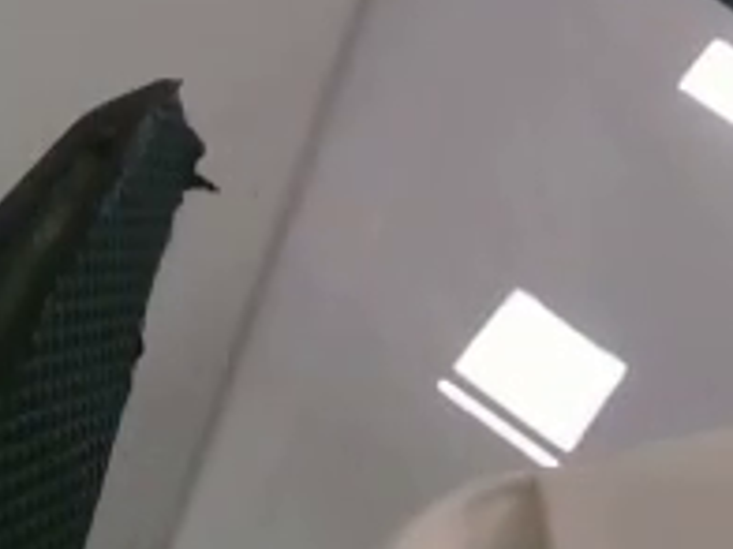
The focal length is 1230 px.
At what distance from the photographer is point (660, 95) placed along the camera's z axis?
1313 millimetres

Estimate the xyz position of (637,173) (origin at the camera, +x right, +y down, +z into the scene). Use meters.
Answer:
(0.281, -0.104, 1.234)

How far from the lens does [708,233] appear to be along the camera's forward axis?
1216 mm

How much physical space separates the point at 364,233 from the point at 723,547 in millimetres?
834

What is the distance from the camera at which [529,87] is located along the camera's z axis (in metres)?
1.258

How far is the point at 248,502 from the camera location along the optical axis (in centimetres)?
93.5

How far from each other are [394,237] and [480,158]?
0.140 m

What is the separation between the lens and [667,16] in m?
1.395

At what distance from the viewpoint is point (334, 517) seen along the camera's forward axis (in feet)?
3.095

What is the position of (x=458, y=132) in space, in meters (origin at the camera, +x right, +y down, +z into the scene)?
(0.092, -0.139, 1.188)

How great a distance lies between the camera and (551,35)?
4.311ft

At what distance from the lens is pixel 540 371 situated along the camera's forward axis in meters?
1.066

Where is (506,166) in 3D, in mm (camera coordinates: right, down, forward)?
(139, -106, 1183)

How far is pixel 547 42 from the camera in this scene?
130.4cm
